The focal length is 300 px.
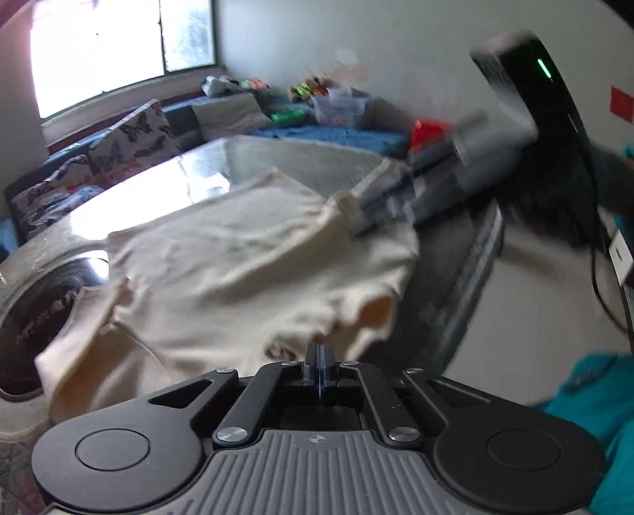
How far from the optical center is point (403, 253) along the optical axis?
0.817 ft

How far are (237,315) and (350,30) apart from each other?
2358 mm

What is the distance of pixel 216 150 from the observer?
0.628 metres

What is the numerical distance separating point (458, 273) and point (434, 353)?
0.325ft

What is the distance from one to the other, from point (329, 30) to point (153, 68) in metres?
1.768

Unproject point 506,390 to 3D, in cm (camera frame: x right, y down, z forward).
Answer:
(65.9, 39.2, 82.0)

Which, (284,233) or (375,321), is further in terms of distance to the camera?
(284,233)

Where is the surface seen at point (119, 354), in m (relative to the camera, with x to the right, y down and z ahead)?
(-0.161, 0.061, 0.191)

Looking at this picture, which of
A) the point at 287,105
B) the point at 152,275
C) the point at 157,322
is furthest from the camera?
the point at 287,105

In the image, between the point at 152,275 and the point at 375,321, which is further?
the point at 152,275

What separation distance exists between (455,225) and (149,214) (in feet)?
1.431

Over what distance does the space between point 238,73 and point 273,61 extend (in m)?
0.559

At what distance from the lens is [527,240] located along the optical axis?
1.478 meters

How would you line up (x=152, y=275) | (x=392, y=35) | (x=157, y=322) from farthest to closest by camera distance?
(x=392, y=35) > (x=152, y=275) > (x=157, y=322)

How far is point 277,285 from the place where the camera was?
243 mm

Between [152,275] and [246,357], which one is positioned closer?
[246,357]

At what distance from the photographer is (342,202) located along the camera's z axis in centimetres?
28.9

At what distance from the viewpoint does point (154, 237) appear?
1.080 ft

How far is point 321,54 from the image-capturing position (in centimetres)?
187.2

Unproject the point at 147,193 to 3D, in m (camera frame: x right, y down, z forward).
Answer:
(-0.318, -0.156, 0.460)

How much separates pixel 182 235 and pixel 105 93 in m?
2.832

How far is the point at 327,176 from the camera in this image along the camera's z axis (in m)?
0.453

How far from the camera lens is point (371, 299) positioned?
0.650ft
